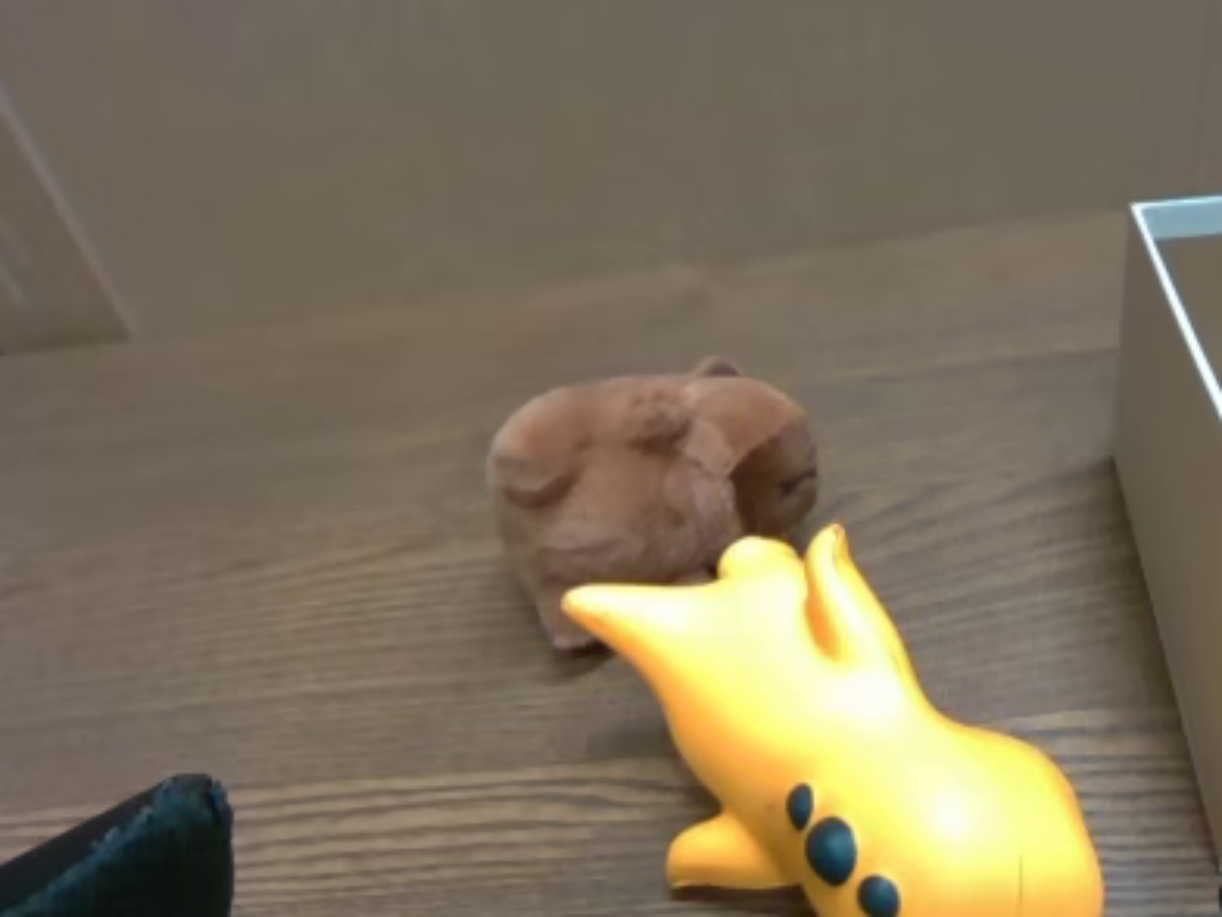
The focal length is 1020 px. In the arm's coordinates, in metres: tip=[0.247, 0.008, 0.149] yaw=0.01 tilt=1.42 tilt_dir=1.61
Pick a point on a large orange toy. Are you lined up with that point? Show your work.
Large orange toy: at (905, 812)
Going straight down, the gripper lands: below the image
Offset right in the image ≈ 0.022 m
Offset up in the image ≈ 0.070 m
Image right, in the arm's axes = (cos(yaw), sin(yaw)) = (cos(0.01), sin(0.01)) = (1.000, 0.010)
Image up, in the arm's axes = (-sin(yaw), cos(yaw)) = (-0.010, 1.000)
Move = offset right × image right + offset up × image up = 0.022 × (1.000, 0.010) + 0.070 × (-0.010, 1.000) = (0.021, 0.070) m
Target = tip + move = (0.247, 0.008) + (0.021, 0.070) = (0.268, 0.078) m
Length of the move = √(0.021² + 0.070²) = 0.073 m
Lined up (within 0.02 m)? 0.073 ≥ 0.02, so no
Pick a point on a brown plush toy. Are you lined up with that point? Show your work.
Brown plush toy: at (656, 466)
Going straight down, the gripper lands: below the image
Offset right in the image ≈ -0.041 m
Offset up in the image ≈ 0.210 m
Image right, in the arm's axes = (cos(yaw), sin(yaw)) = (cos(0.01), sin(0.01)) = (1.000, 0.010)
Image up, in the arm's axes = (-sin(yaw), cos(yaw)) = (-0.010, 1.000)
Move = offset right × image right + offset up × image up = -0.041 × (1.000, 0.010) + 0.210 × (-0.010, 1.000) = (-0.043, 0.210) m
Target = tip + move = (0.247, 0.008) + (-0.043, 0.210) = (0.204, 0.218) m
Length of the move = √((-0.043)² + 0.210²) = 0.214 m
Lined up (within 0.02 m)? 0.214 ≥ 0.02, so no
